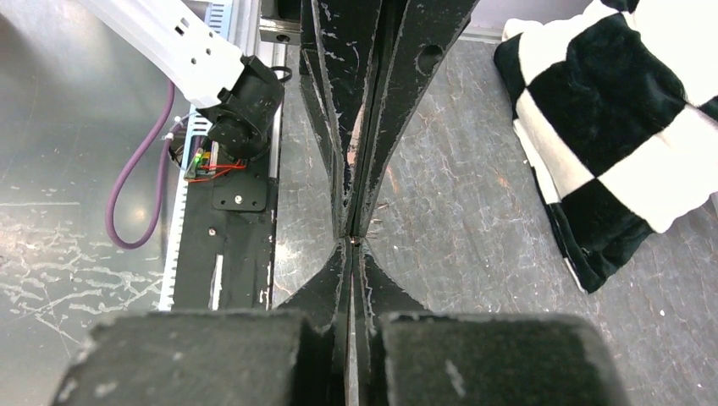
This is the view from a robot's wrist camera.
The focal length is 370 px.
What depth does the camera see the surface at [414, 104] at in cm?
12.0 centimetres
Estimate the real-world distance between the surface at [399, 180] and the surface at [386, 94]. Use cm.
41.8 centimetres
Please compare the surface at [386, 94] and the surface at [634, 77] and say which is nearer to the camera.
the surface at [386, 94]
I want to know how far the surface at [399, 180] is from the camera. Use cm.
53.0 centimetres
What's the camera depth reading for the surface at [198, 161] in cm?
48.8 centimetres
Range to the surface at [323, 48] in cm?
10.5 centimetres
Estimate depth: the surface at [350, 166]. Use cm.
12.9 centimetres
